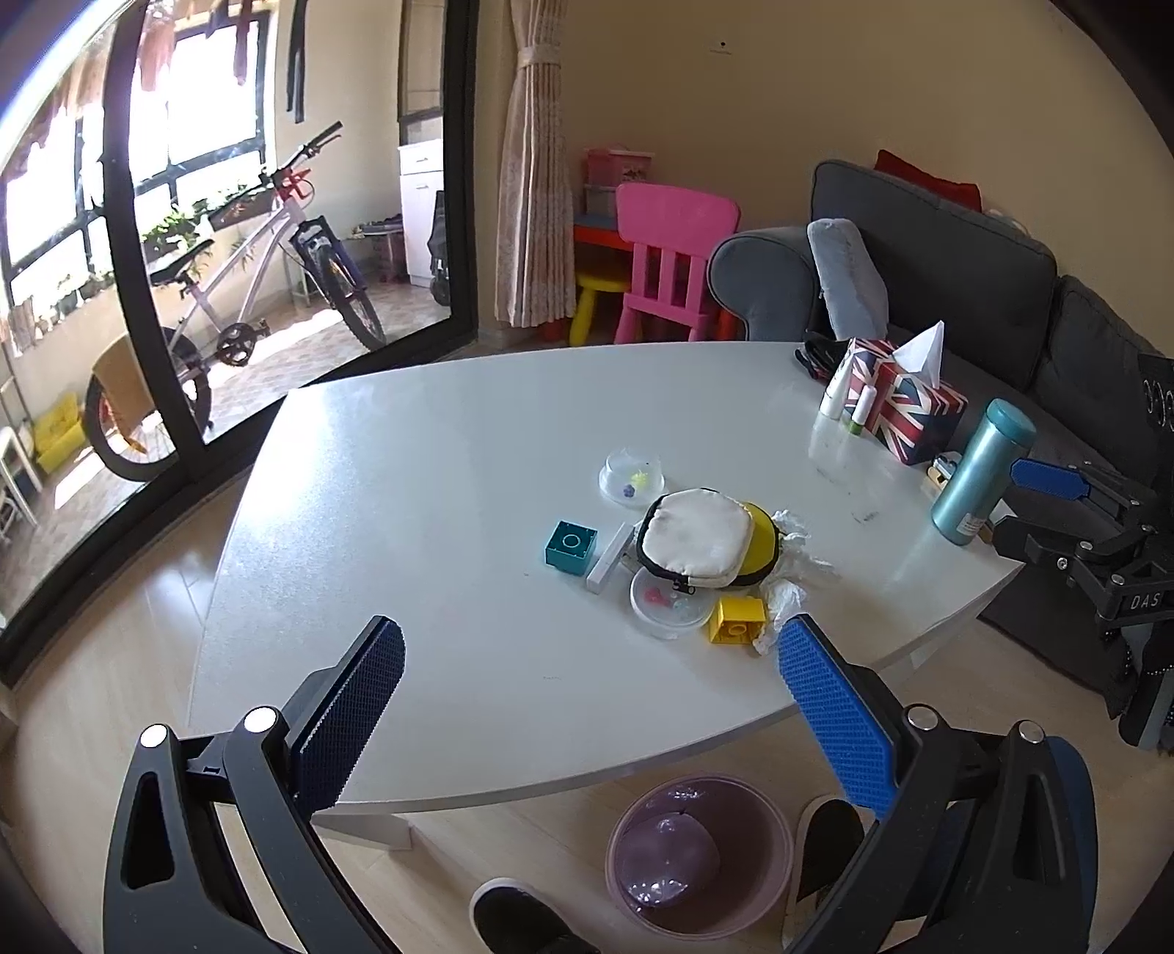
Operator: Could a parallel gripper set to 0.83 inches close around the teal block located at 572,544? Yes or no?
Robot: No
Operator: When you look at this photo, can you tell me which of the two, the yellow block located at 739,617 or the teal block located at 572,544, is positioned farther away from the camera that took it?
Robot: The teal block
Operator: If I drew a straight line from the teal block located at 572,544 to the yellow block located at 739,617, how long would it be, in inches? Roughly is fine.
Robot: 5 inches
